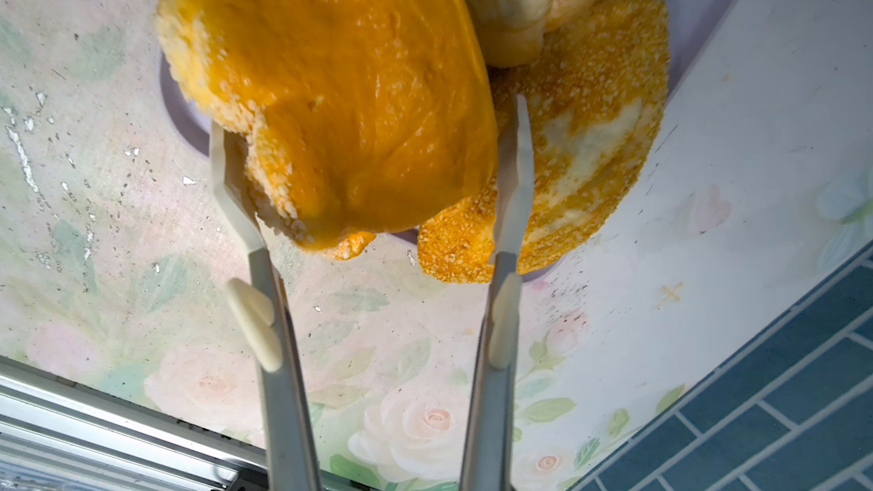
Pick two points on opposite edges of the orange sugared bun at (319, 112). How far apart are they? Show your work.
True span ≈ 9.2 cm
Endpoints: (203, 112), (493, 112)
Apparent span = 493 − 203 = 290 px
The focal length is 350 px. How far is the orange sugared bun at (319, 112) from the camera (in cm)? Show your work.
Distance from the camera = focal length × true span / apparent span = 350 × 9.2 / 290 = 11.1 cm
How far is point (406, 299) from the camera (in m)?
0.273
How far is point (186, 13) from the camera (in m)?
0.100
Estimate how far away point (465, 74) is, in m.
0.107
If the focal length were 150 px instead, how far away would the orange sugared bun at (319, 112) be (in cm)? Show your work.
Distance from the camera = focal length × true span / apparent span = 150 × 9.2 / 290 = 4.8 cm
